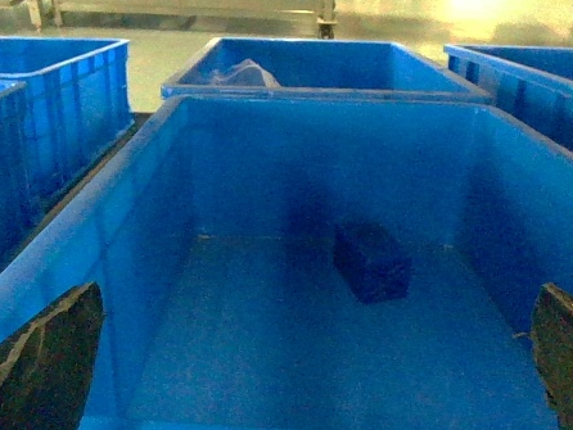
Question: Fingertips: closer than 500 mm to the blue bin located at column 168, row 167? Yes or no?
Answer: yes

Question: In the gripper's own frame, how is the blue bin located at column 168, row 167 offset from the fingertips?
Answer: left 93 mm / down 135 mm / forward 313 mm

